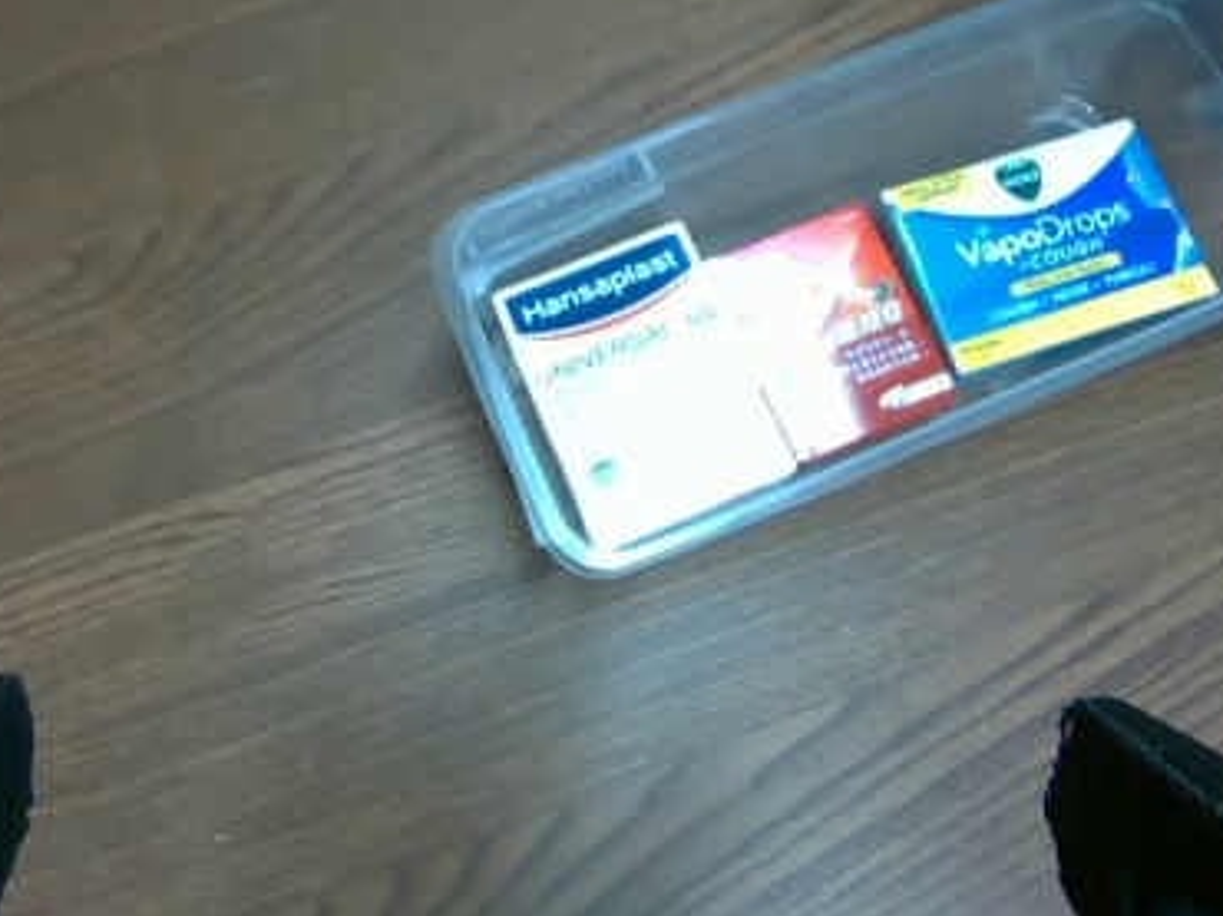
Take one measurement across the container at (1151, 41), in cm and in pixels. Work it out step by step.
Real size ≈ 14.5 cm
Edge pixels: (849, 55), (995, 421)
Size in the image = √((995 - 849)² + (421 - 55)²) = 394 px
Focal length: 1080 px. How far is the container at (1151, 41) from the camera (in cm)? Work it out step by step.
Distance = focal length · real size / size in the image = 1080 · 14.5 / 394 = 39.7 cm
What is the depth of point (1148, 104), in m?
0.483
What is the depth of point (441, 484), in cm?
43.6
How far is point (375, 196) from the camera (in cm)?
47.3
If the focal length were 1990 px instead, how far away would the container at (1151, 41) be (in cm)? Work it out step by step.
Distance = focal length · real size / size in the image = 1990 · 14.5 / 394 = 73.2 cm
